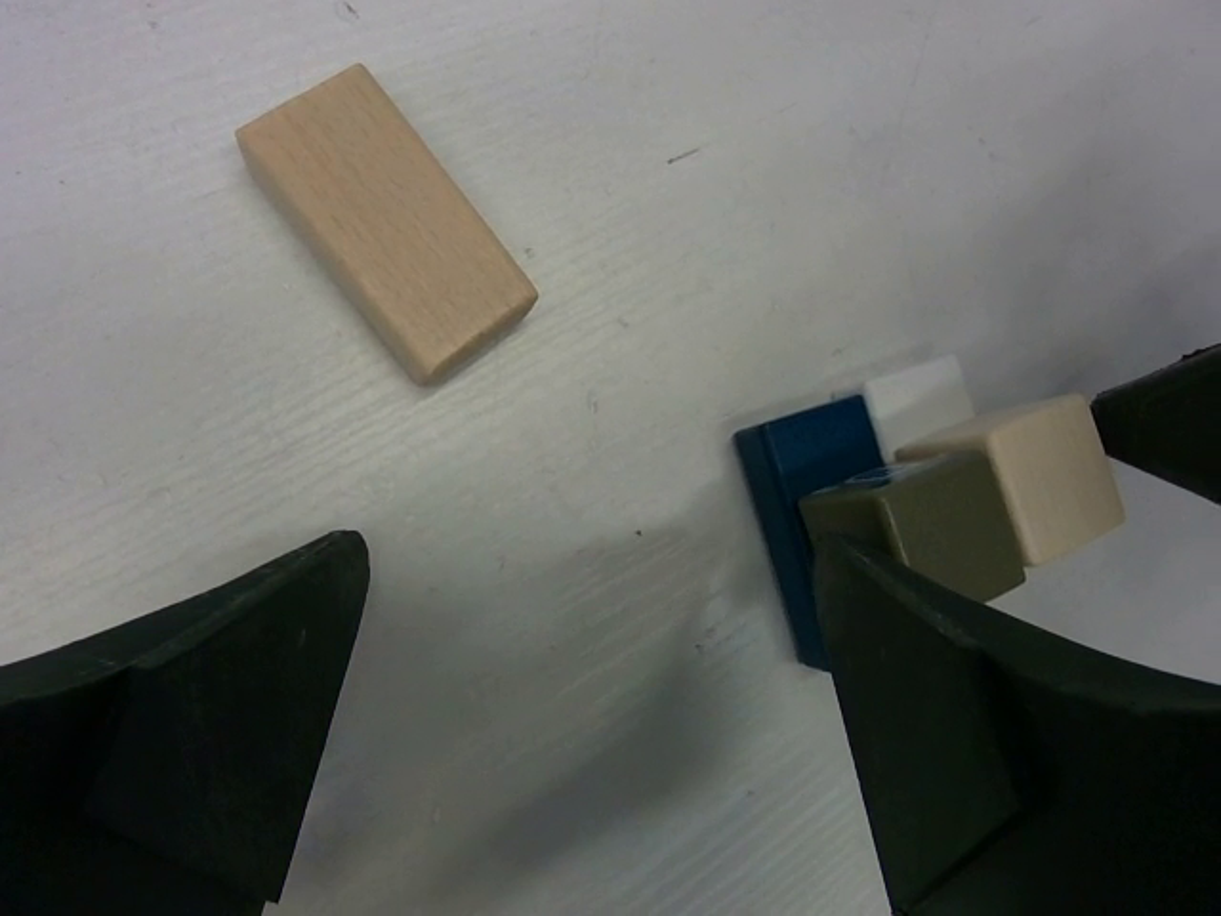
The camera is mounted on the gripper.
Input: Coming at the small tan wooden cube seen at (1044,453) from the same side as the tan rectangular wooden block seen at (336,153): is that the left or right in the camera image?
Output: left
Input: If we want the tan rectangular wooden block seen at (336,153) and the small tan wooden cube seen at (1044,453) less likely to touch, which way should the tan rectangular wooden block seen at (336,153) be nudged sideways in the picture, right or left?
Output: left
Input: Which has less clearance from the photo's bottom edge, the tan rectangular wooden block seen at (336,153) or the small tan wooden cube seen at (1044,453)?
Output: the small tan wooden cube
